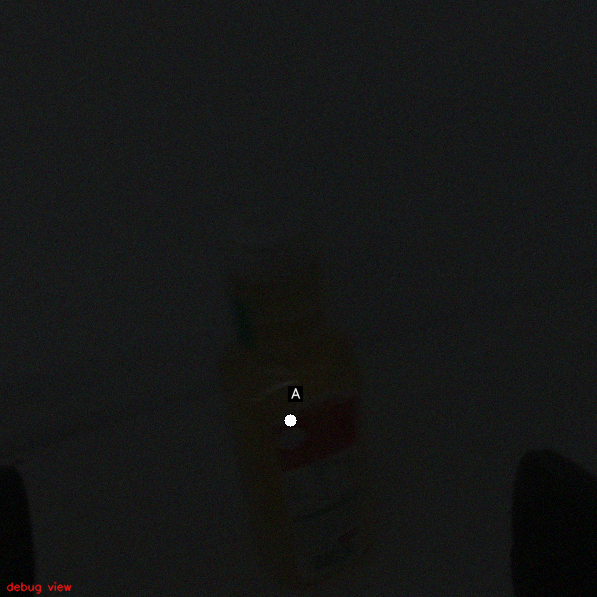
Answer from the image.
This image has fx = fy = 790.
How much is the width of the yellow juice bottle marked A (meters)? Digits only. 0.061
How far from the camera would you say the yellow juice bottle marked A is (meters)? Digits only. 0.335
